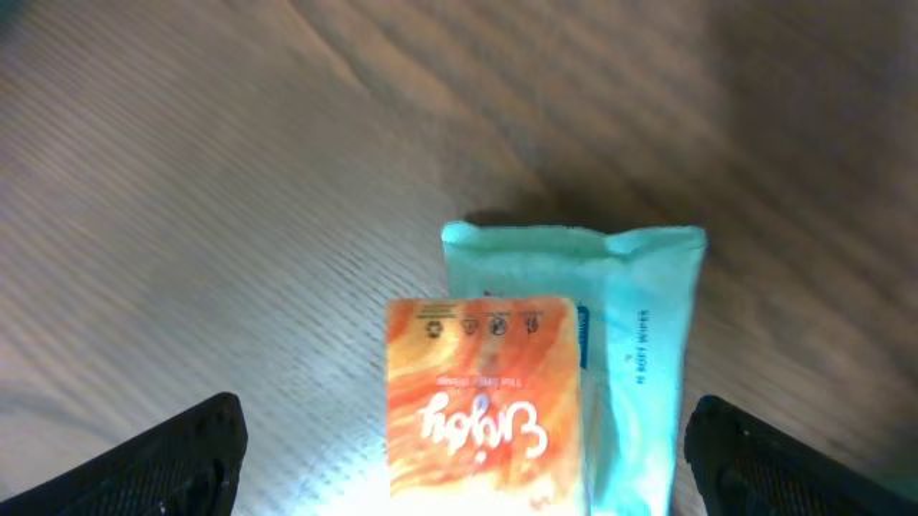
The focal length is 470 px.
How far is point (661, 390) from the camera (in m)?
0.14
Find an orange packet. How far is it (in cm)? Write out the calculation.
Pixel: (485, 445)
Endpoints: (388, 409), (580, 406)
Size in pixels = √((580 - 388)² + (409 - 406)²) = 192 px
Actual size ≈ 4.9 cm
Distance = focal length · actual size / size in pixels = 470 · 4.9 / 192 = 12.0 cm
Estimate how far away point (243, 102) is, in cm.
18.6
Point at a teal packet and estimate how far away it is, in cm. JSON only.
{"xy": [626, 273], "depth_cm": 13.9}
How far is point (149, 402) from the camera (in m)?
0.20
